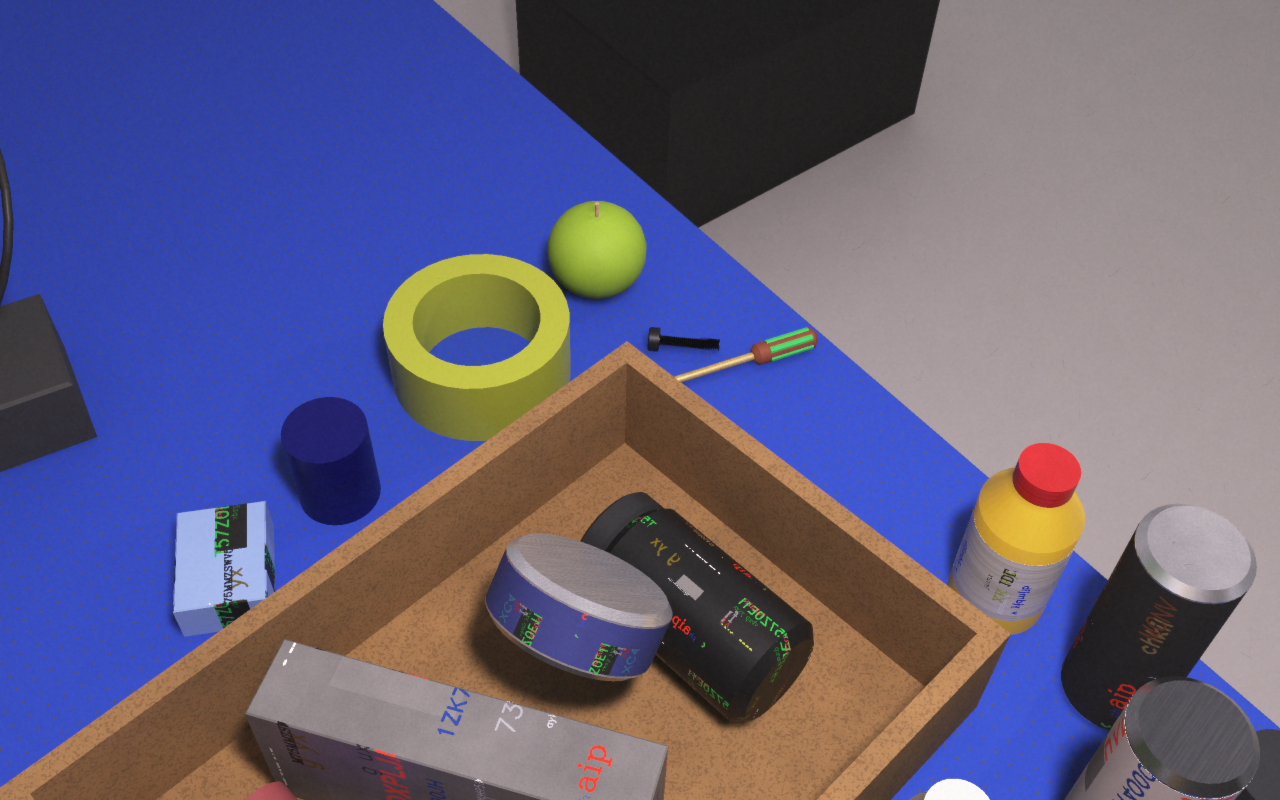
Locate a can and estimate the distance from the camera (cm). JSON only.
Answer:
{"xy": [578, 607], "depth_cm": 58.2}

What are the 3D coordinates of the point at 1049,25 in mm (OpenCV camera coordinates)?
(768, -702, 2472)

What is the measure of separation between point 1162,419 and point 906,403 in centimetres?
36.0

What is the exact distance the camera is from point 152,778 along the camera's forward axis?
62.5 centimetres

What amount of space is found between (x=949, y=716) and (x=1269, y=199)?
183.6 cm

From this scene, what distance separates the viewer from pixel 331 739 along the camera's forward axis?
1.872 ft

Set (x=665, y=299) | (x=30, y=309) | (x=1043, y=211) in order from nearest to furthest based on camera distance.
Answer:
(x=30, y=309), (x=665, y=299), (x=1043, y=211)

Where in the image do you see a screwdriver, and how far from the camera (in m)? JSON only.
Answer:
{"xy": [763, 352], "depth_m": 0.821}

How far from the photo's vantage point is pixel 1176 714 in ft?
1.755

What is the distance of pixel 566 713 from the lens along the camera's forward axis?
26.44 inches

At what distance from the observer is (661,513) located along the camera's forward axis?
26.79 inches

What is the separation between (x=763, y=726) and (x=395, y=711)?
0.195 meters

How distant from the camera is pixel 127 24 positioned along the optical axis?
1050mm

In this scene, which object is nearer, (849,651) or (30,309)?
(849,651)

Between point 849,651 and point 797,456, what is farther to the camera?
point 797,456

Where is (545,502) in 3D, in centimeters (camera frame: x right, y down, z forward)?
(-5.4, 5.9, 75.5)

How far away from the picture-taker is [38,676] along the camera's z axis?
26.83 inches

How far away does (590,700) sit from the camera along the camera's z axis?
0.676m

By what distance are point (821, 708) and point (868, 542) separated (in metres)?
0.092
